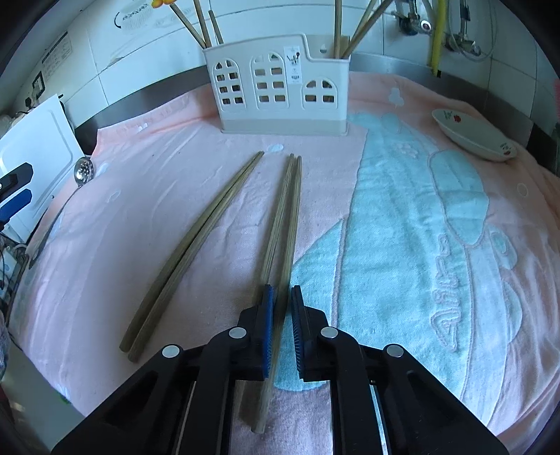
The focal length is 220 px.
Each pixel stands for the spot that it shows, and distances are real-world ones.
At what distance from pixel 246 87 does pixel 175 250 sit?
224 mm

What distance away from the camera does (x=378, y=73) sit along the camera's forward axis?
0.954 feet

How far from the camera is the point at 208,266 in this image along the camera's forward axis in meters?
0.147

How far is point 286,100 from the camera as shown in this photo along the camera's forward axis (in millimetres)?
234

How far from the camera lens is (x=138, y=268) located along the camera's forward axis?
15.2 cm

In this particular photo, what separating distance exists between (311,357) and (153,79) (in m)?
0.557

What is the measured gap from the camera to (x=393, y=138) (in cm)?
25.0

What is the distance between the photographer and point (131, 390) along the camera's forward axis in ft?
0.143

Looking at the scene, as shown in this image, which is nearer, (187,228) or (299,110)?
(187,228)

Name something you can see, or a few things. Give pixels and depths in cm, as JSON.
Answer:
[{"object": "pink towel", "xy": [402, 252], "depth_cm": 13.7}, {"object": "utensil holder", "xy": [283, 89], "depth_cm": 22.2}]

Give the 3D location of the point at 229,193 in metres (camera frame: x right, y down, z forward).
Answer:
(-0.047, -0.042, 0.195)

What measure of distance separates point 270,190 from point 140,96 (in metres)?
0.437

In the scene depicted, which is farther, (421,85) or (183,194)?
(421,85)

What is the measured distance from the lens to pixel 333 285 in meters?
0.130

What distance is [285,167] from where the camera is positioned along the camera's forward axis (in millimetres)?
215

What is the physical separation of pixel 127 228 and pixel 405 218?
26.5 cm

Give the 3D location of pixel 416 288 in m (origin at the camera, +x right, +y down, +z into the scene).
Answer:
(0.091, 0.033, 0.119)

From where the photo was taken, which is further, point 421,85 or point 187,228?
point 421,85
